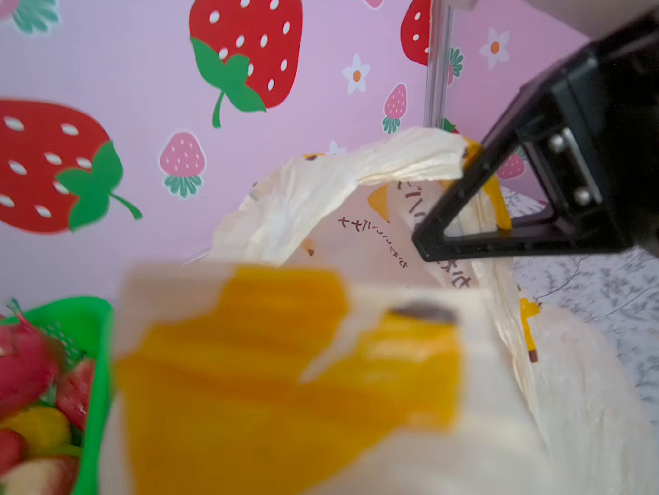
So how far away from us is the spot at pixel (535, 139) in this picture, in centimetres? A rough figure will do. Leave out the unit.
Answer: 11
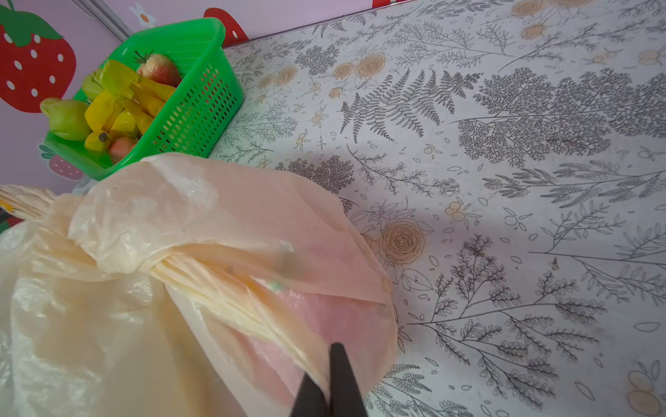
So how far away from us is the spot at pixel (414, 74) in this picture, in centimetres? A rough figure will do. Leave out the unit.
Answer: 31
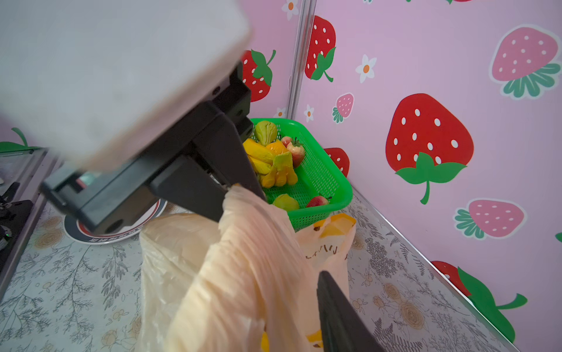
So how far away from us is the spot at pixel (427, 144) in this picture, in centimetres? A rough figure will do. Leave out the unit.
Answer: 43
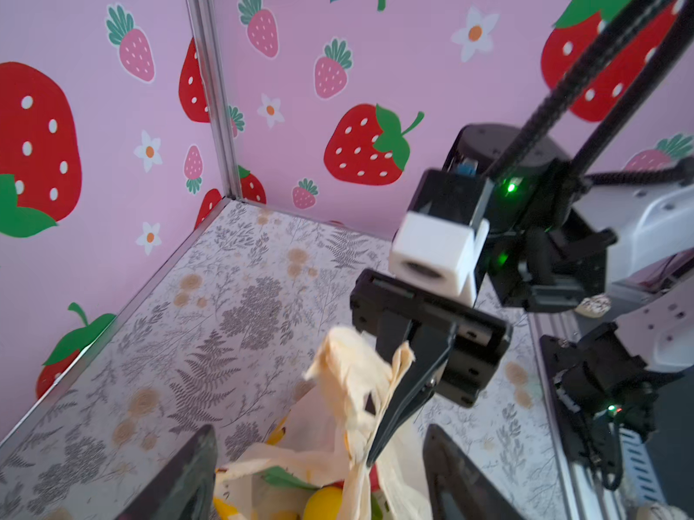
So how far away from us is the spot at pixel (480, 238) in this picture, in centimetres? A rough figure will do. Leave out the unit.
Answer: 13
